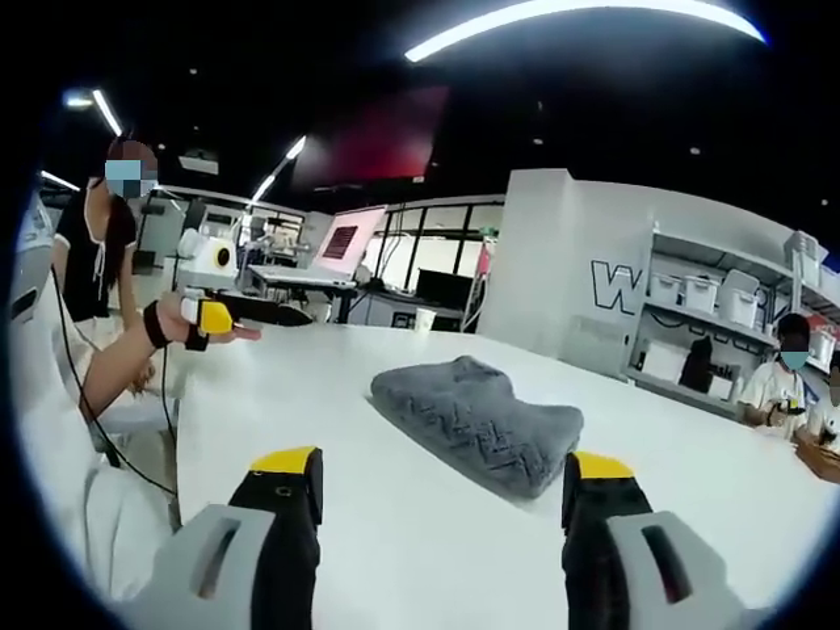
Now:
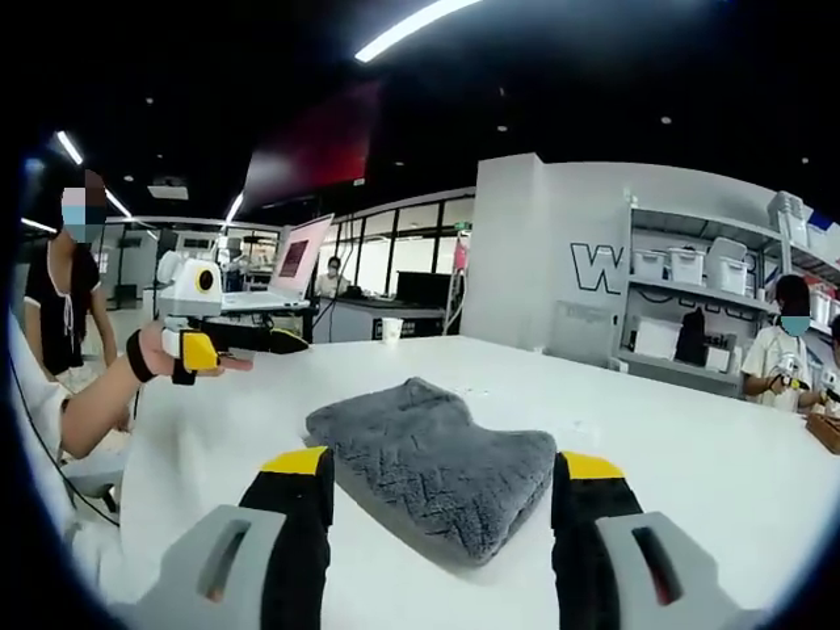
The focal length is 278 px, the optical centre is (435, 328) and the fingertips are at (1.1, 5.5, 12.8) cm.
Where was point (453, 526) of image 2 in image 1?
[520, 459]
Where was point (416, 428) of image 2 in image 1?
[476, 391]
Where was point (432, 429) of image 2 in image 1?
[485, 395]
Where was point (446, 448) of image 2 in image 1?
[499, 410]
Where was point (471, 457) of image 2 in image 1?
[519, 418]
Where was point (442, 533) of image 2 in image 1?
[510, 465]
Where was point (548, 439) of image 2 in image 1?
[579, 413]
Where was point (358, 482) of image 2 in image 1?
[430, 430]
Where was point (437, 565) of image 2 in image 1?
[497, 494]
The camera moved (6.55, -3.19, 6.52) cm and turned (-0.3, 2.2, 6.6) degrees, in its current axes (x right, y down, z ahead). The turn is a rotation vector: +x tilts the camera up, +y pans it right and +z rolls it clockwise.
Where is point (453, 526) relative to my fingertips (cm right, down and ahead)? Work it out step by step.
In image 1: (520, 459)
Lens distortion: too large to triangulate
Depth ≈ 15.5 cm
Right of the camera ≈ 1.2 cm
Down from the camera ≈ 13.7 cm
From the fingertips = (right, down, depth) − fingertips = (1.2, 13.7, 15.5) − (1.1, 5.5, 12.8) = (0.1, 8.2, 2.7) cm
Between the fingers? no
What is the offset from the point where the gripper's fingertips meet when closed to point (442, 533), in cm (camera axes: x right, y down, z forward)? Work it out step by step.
In image 1: (510, 465)
Lens distortion: too large to triangulate
Depth ≈ 15.6 cm
Right of the camera ≈ 0.5 cm
Down from the camera ≈ 14.4 cm
From the fingertips = (right, down, depth) − fingertips = (0.5, 14.4, 15.6) − (1.1, 5.5, 12.8) = (-0.6, 8.9, 2.8) cm
Between the fingers? no
